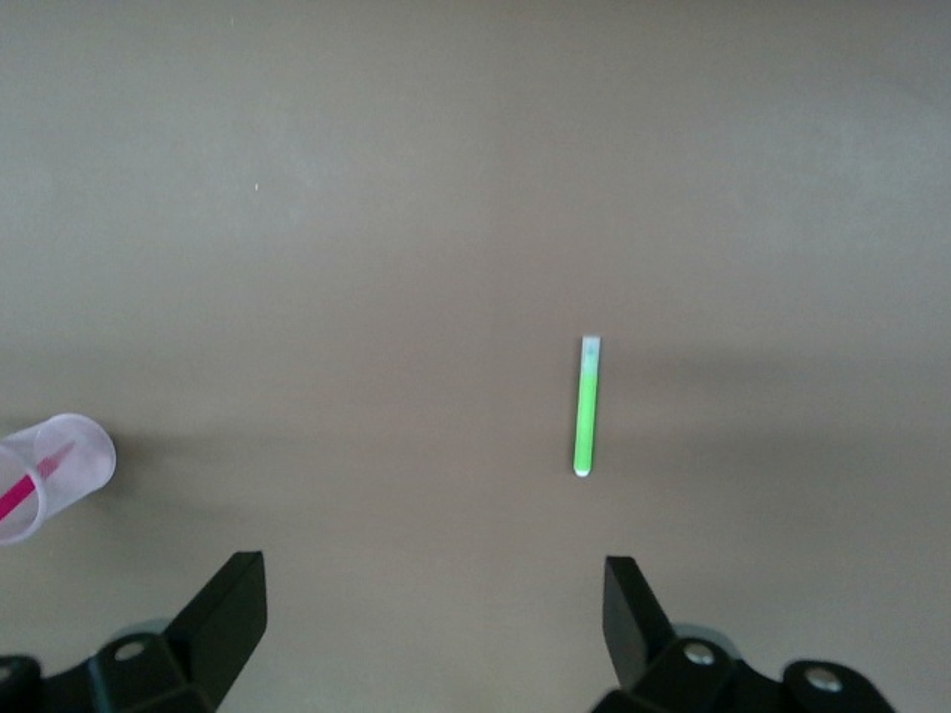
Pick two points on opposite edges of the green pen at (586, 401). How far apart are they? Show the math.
Physical span ~ 13.4 cm
Edges: (581, 476), (591, 337)
Span in the image = sqrt((591 - 581)**2 + (476 - 337)**2) = 139 px
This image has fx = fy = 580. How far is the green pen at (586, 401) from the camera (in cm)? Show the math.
Distance = focal length * physical span / span in the image = 580 * 13.4 / 139 = 55.9 cm
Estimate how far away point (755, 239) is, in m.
0.51
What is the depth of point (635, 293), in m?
0.52
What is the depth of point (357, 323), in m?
0.54
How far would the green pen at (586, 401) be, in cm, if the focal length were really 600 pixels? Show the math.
Distance = focal length * physical span / span in the image = 600 * 13.4 / 139 = 57.8 cm
